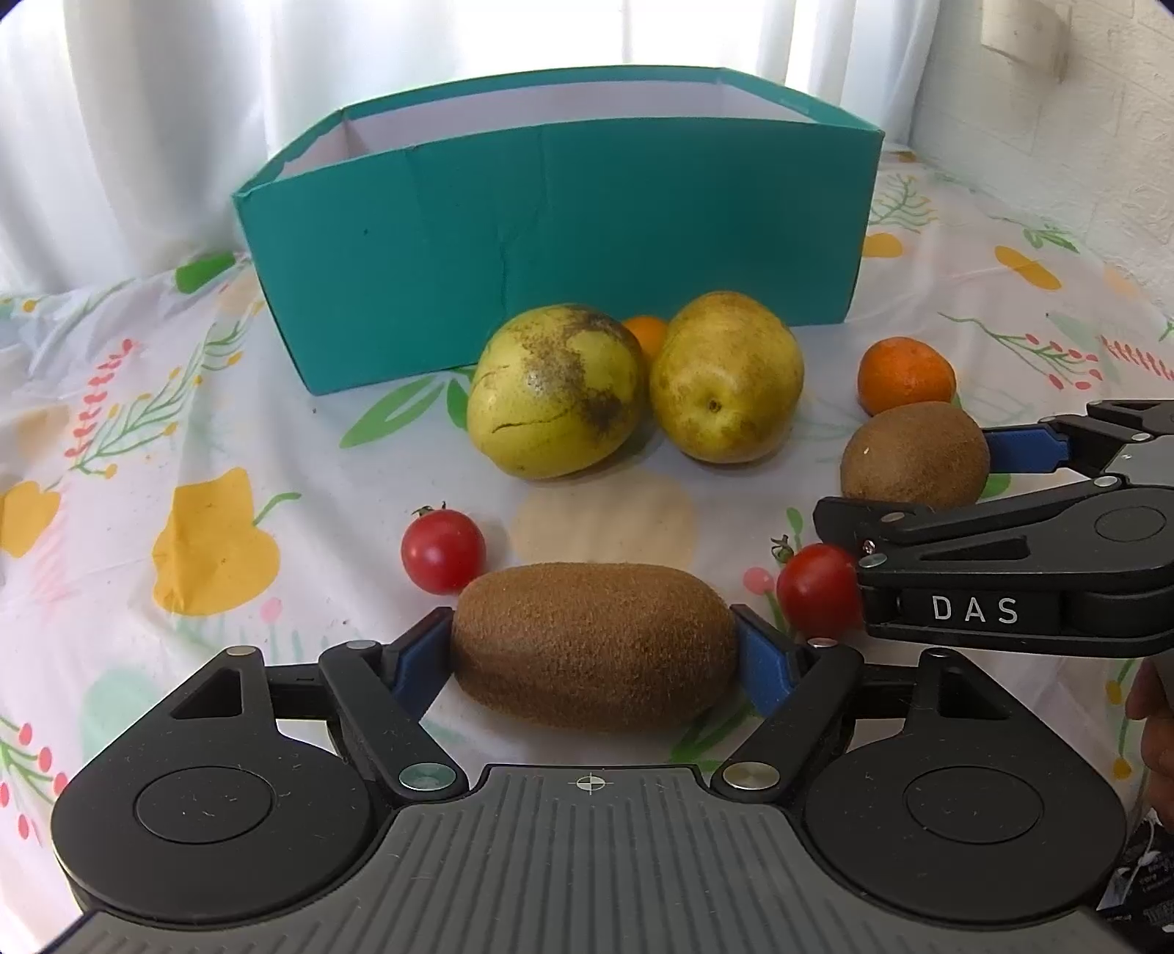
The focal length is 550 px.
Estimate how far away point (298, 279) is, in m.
0.191
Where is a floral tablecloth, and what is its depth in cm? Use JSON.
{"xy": [221, 412], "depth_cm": 23.5}
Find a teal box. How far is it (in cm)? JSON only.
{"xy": [558, 243], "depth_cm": 20.6}
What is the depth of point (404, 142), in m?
0.321
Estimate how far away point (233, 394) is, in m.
0.244
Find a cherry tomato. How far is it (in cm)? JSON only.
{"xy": [442, 551], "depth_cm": 16.0}
